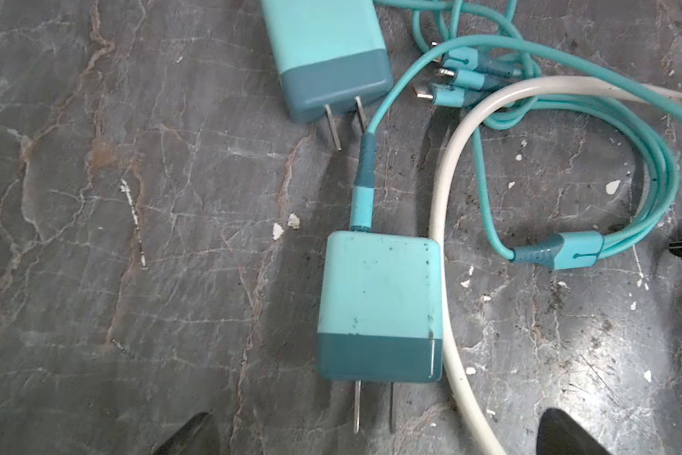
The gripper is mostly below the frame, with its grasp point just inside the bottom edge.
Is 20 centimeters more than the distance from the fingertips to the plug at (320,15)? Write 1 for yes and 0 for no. 1
